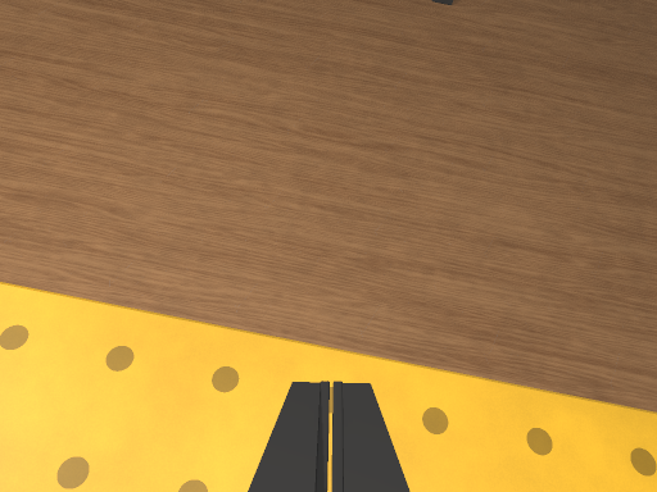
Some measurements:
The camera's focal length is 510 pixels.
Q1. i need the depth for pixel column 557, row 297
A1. Roughly 122.6 centimeters.

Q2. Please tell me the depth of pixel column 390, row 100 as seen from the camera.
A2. Looks like 154.0 centimeters.

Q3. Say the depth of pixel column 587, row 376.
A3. About 112.4 centimeters from the camera.

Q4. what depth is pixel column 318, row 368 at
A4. It's about 26.6 centimeters away.

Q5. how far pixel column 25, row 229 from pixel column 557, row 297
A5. About 125.2 centimeters.

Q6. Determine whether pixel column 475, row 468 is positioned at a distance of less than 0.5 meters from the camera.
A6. Yes.

